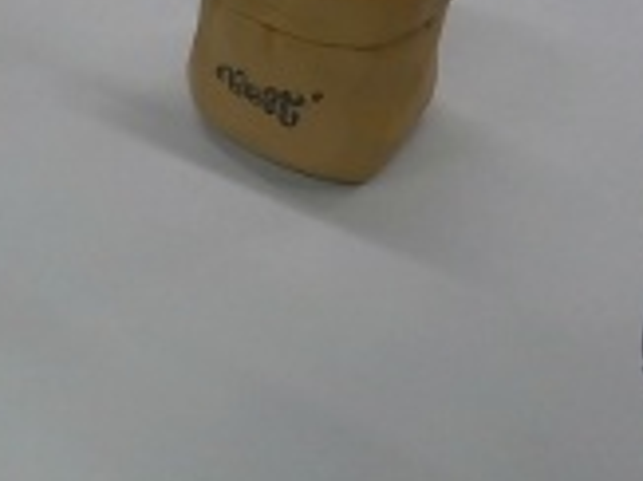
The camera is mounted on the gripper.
- How far into the scene is the pot located at [325, 29], counting from the camera?
- around 23.8 cm
- When you look at this picture and think about how far things are from the camera, which would you say is nearer, the spot at [364, 455] or the spot at [506, 285]?
- the spot at [364, 455]
- Is the spot at [41, 238] nearer the camera than the spot at [581, 112] is? True or false?
- true
- What's the range from the camera to the spot at [132, 352]?
- around 24.1 cm
